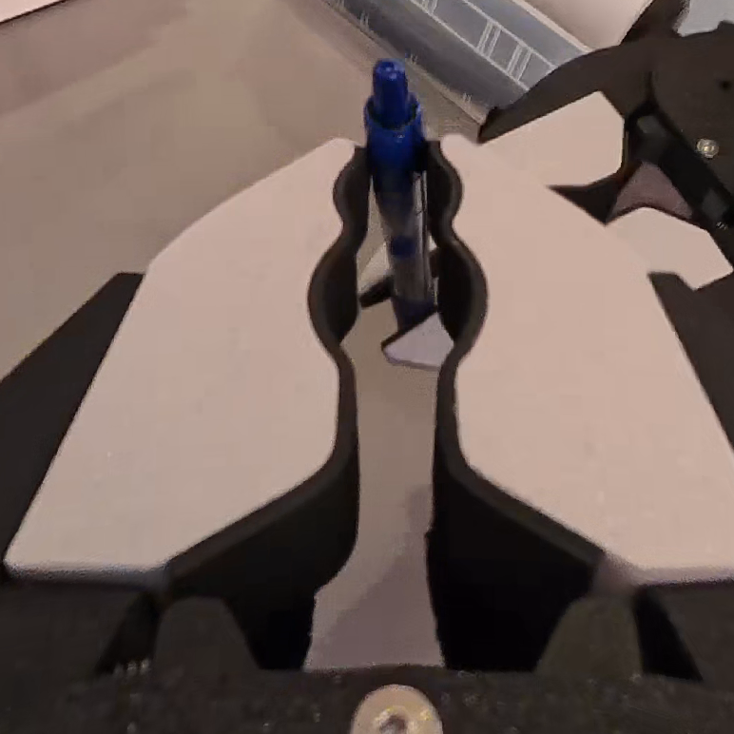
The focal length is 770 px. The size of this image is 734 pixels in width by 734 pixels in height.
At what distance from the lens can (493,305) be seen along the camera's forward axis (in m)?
0.09

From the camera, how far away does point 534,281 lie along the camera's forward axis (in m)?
0.09

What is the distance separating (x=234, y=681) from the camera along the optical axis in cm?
5.8

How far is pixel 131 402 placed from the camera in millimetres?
81

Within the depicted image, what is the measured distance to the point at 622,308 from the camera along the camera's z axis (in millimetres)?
88
